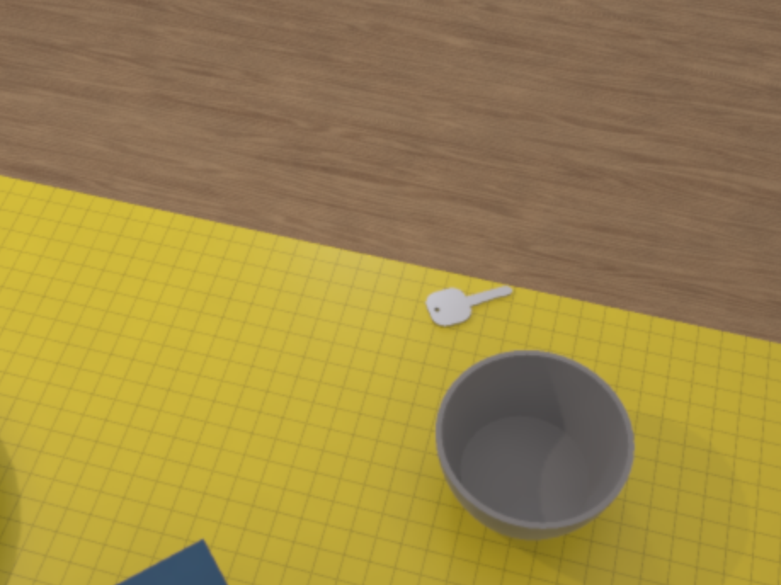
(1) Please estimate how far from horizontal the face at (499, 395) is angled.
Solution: About 71°.
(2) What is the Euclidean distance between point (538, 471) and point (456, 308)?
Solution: About 5.0 in.
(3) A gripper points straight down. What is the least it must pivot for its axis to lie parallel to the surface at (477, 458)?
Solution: About 90°.
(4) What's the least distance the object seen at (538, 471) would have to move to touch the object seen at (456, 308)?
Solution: About 2.7 in.
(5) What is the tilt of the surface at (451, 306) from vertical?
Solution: About 90°.
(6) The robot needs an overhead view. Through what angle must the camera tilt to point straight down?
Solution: About 34°.
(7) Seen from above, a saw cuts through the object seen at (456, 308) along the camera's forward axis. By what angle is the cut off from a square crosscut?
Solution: About 19°.
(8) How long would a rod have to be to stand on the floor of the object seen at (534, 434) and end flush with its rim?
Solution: About 2.0 in.
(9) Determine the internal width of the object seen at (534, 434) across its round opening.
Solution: About 4.2 in.
